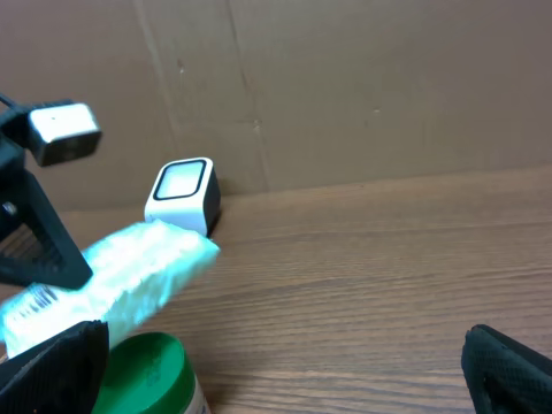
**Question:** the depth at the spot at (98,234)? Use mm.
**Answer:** 630

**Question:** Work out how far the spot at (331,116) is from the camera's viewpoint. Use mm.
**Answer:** 580

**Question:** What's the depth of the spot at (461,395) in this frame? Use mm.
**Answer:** 259

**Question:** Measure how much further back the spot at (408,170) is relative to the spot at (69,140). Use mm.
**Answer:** 331

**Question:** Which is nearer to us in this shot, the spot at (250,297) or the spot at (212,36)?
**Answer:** spot at (250,297)

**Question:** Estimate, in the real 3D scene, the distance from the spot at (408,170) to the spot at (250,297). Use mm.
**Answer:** 345

